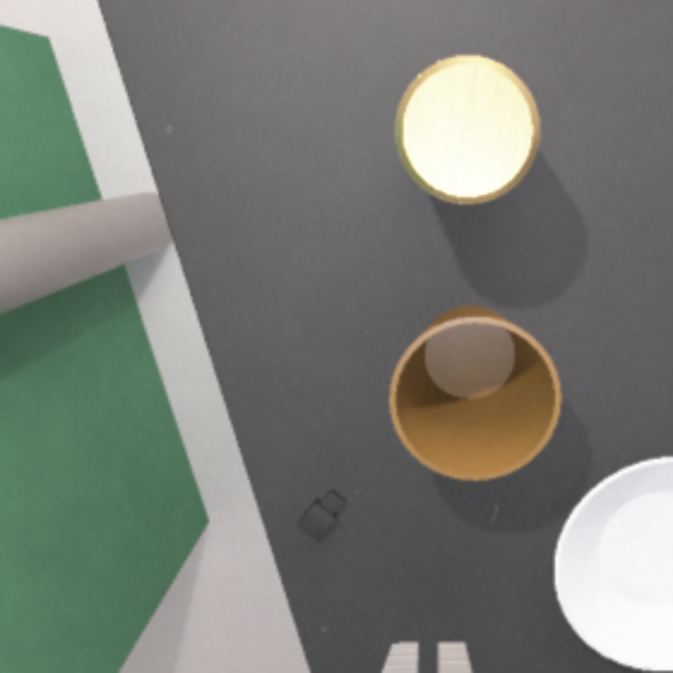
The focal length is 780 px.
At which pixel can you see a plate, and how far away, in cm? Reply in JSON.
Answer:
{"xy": [671, 563], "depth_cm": 50.4}

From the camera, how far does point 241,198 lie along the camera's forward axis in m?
0.485

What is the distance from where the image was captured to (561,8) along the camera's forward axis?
16.93 inches

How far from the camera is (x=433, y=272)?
480 millimetres

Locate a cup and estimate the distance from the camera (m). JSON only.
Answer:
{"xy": [474, 395], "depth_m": 0.493}

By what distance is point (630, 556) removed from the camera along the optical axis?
1.662ft

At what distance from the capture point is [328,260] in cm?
48.7

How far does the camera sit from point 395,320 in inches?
19.34

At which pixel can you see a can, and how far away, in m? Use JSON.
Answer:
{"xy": [467, 130], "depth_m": 0.339}

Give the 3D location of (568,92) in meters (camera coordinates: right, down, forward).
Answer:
(0.138, -0.146, 0.441)

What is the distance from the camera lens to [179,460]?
1297 millimetres

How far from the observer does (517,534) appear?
0.517m
